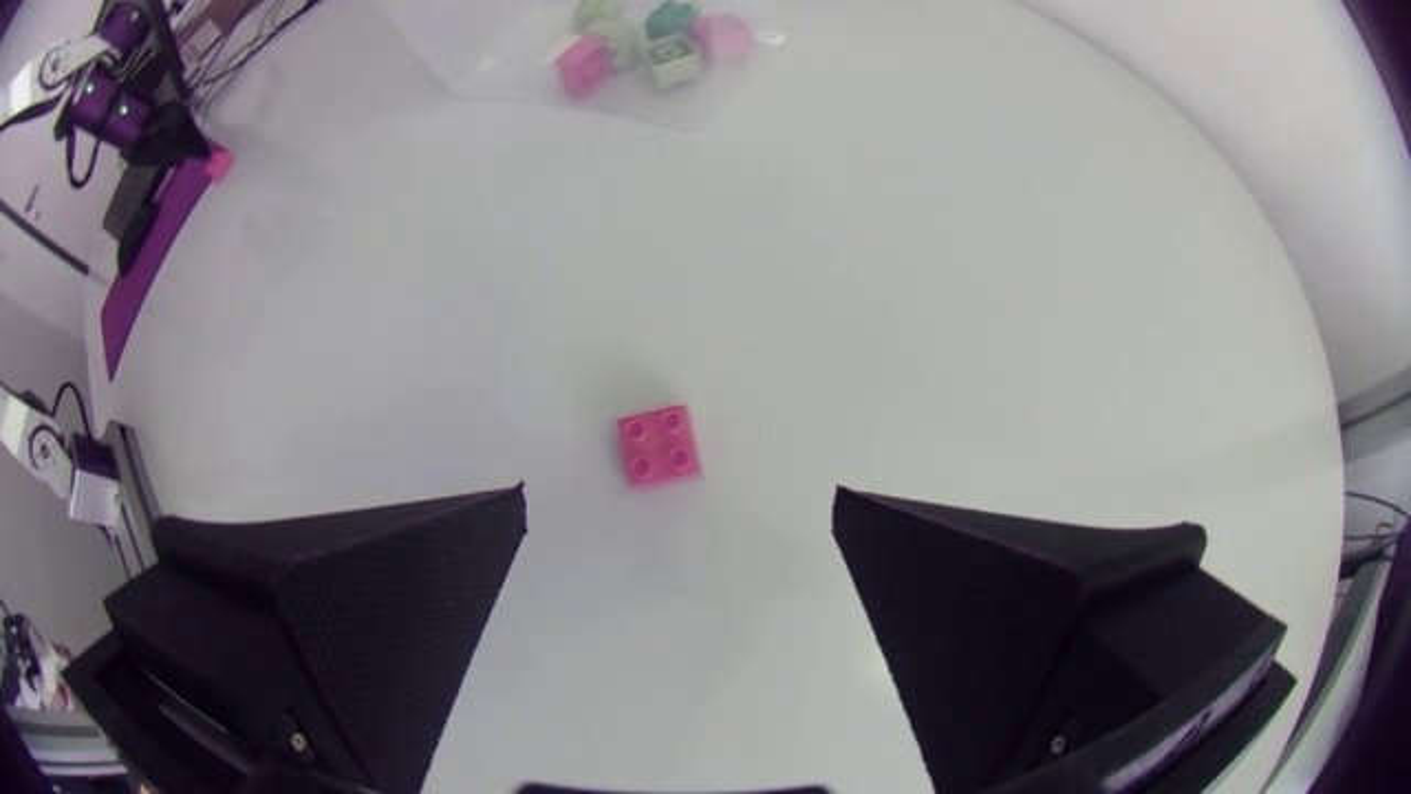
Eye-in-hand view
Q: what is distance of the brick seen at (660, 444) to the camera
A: It's roughly 215 mm from the lens.
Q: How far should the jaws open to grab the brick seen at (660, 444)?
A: Probably around 31 mm.
